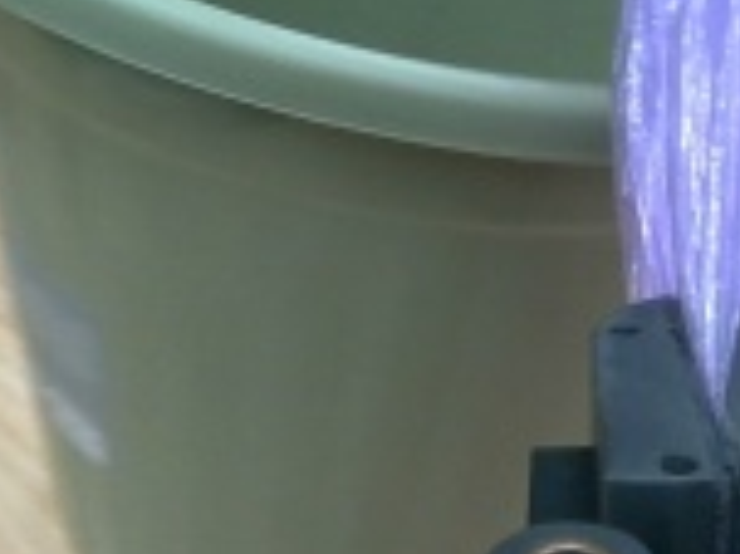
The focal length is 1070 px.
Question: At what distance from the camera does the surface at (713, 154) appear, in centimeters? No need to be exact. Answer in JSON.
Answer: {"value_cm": 13}

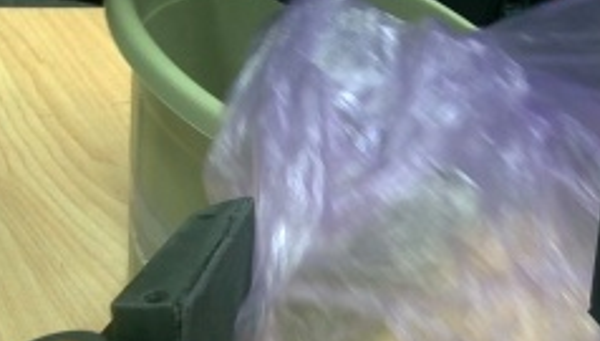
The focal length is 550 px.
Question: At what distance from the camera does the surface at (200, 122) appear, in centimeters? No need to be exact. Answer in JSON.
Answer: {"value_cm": 18}

